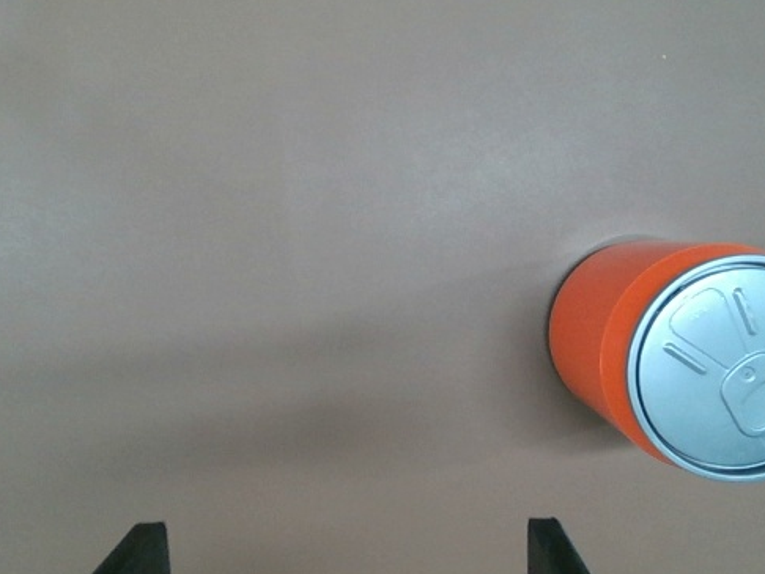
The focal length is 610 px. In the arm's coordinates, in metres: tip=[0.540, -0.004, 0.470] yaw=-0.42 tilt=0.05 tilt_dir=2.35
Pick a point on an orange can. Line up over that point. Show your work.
Orange can: pixel (668, 353)
Where the gripper would land: (396, 320)
Offset right in the image ≈ 0.199 m
Offset up in the image ≈ -0.002 m
Image right, in the arm's axes = (cos(yaw), sin(yaw)) = (cos(-0.42), sin(-0.42)) = (0.913, -0.408)
Image up, in the arm's axes = (-sin(yaw), cos(yaw)) = (0.408, 0.913)
Move = offset right · image right + offset up · image up = 0.199 · (0.913, -0.408) + (-0.002) · (0.408, 0.913) = (0.181, -0.083) m
New position = tip + move = (0.540, -0.004) + (0.181, -0.083) = (0.721, -0.087) m
Length of the move = √(0.181² + (-0.083)²) = 0.199 m
Lined up to begin with (within 0.02 m)? 0.199 ≥ 0.02, so no
